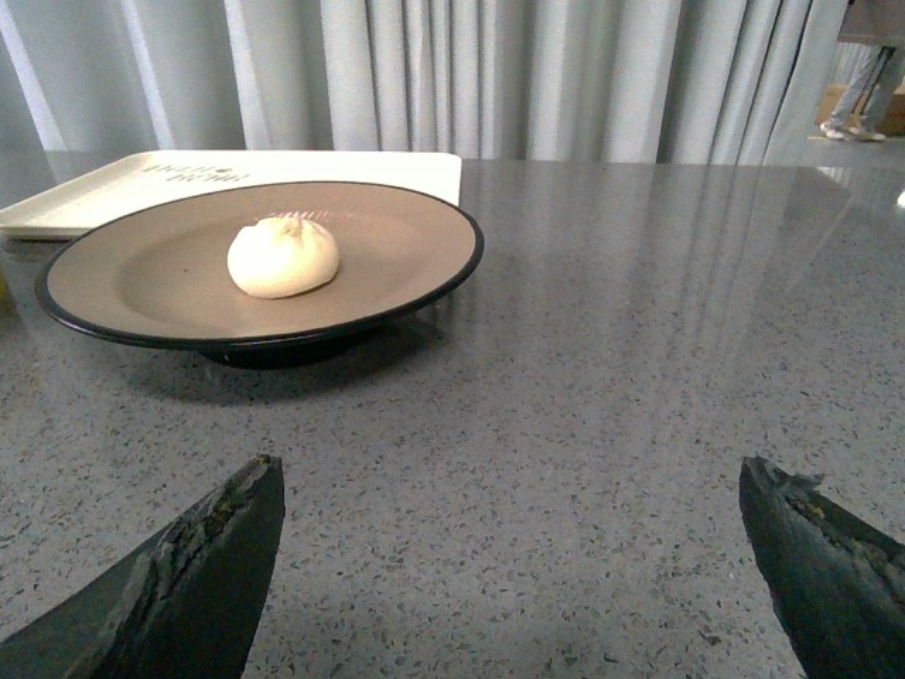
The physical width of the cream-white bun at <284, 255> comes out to 5.8 cm.
